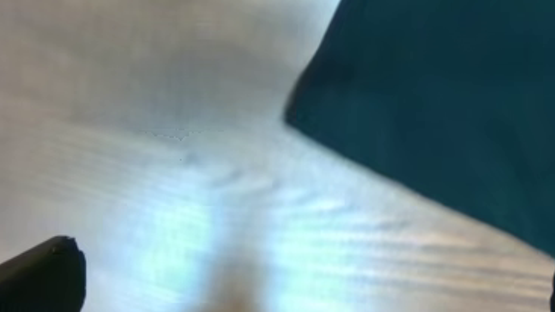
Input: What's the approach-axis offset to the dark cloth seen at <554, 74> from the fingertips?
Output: 0.280 metres
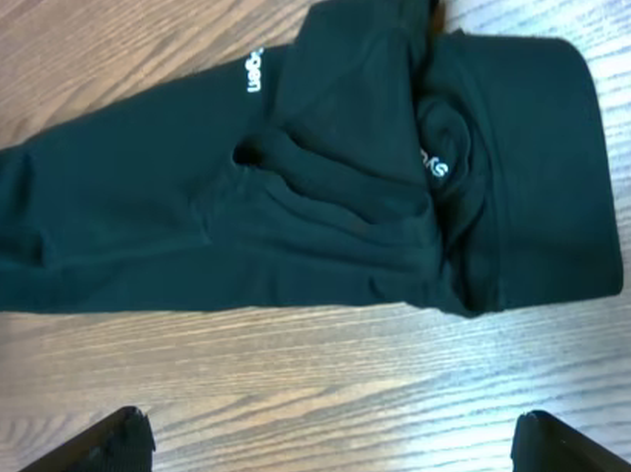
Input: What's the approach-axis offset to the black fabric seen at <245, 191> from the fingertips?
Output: 0.230 metres
